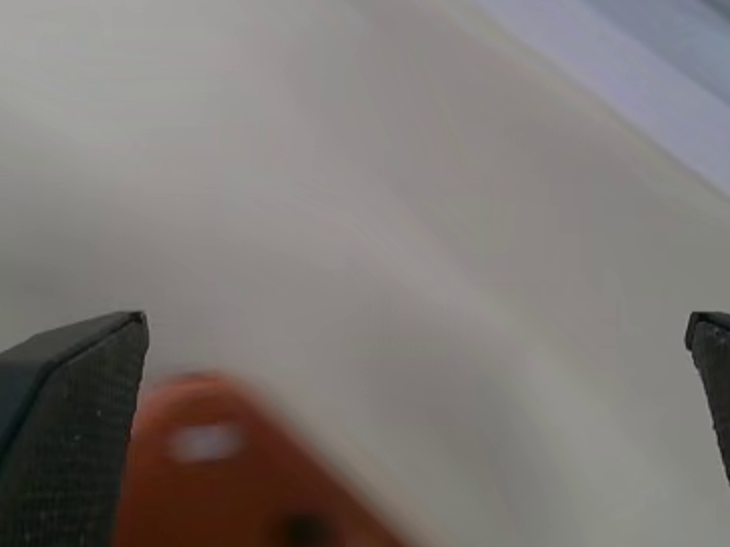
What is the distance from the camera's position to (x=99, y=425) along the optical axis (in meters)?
0.085

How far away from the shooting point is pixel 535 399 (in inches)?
6.10

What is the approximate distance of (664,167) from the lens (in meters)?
0.210

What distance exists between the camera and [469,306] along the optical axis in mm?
169

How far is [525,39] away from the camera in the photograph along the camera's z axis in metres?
0.220

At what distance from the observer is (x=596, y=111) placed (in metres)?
0.215

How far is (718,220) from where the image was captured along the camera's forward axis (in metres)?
0.206

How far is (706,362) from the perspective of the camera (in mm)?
104
